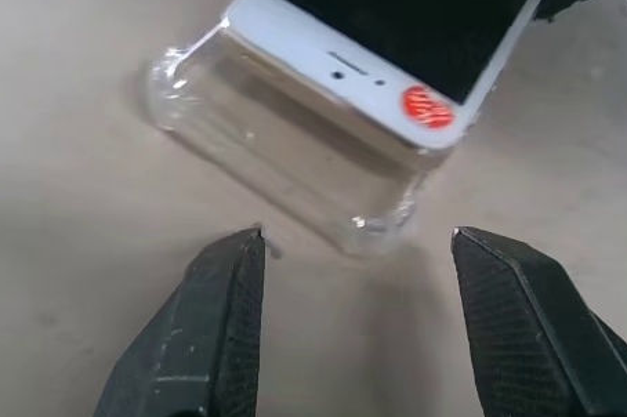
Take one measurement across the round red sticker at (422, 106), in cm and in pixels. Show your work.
Actual size ~ 1.1 cm
Edge pixels: (404, 92), (447, 125)
Apparent size = sqrt((447 - 404)**2 + (125 - 92)**2) = 54 px
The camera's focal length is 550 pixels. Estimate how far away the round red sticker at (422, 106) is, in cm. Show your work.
Distance from the camera = focal length * actual size / apparent size = 550 * 1.1 / 54 = 11.2 cm
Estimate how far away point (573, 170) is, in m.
0.137
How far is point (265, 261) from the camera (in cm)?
10.5
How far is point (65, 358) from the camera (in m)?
0.085
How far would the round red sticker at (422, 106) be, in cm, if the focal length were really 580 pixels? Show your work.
Distance from the camera = focal length * actual size / apparent size = 580 * 1.1 / 54 = 11.8 cm
